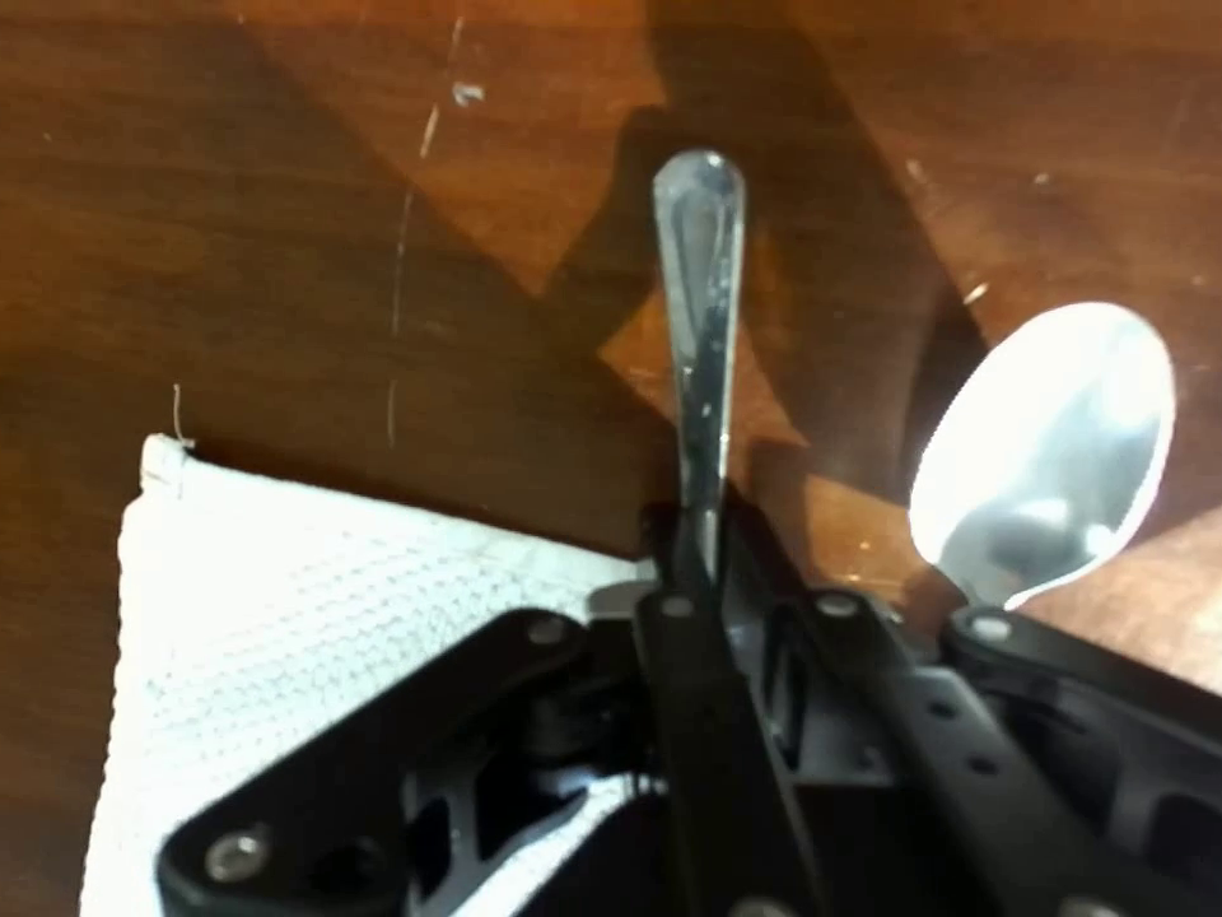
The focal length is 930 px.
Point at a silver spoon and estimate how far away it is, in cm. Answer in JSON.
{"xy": [1045, 456], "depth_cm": 14.6}
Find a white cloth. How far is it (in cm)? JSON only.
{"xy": [304, 587], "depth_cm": 19.0}
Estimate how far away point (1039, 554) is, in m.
0.15
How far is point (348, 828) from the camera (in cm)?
8.8
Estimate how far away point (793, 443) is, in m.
0.16
